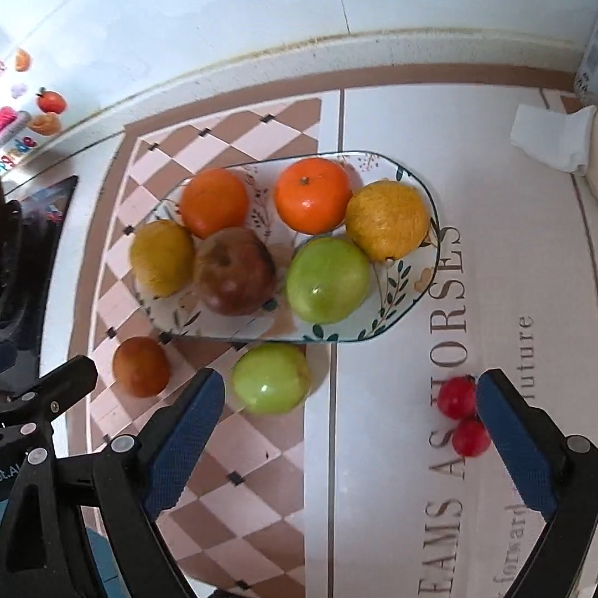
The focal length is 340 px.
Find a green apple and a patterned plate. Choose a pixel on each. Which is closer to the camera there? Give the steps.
Green apple: at (328, 275), depth ≈ 21.7 cm
Patterned plate: at (399, 283), depth ≈ 25.3 cm
Comparison: 21.7 < 25.3
Answer: green apple
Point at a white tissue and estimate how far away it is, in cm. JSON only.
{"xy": [552, 138], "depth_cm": 26.7}
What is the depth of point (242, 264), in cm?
22.7
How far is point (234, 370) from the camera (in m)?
0.223
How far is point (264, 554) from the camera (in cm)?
21.8
